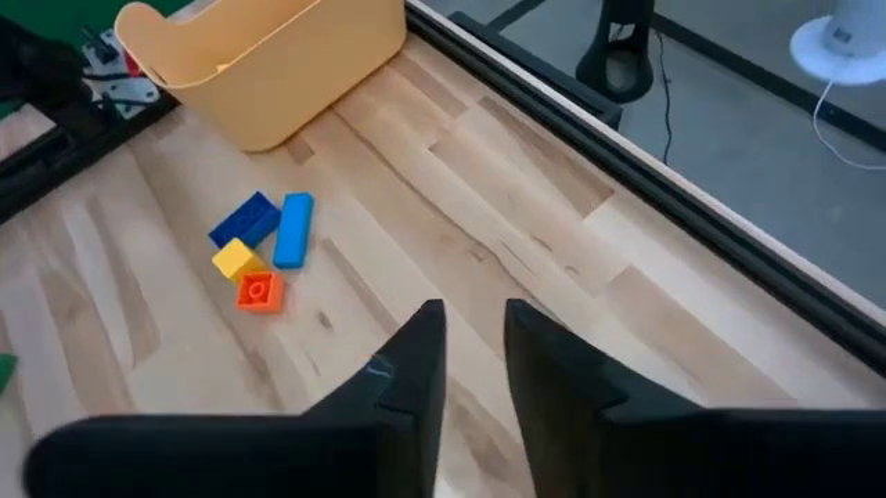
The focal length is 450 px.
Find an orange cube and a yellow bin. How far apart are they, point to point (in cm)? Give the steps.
Orange cube: at (259, 295), depth: about 38.9 cm
Yellow bin: at (256, 62), depth: about 39.8 cm
Gap in the image plane: about 20.5 cm
Depth gap = 39.8 - 38.9 = 0.9 cm
Total distance = sqrt(gap in the image plane^2 + depth gap^2) = sqrt(20.5^2 + 0.9^2) = 20.5 cm
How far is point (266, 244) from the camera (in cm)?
43.8
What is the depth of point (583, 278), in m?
0.369
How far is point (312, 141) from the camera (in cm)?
49.0
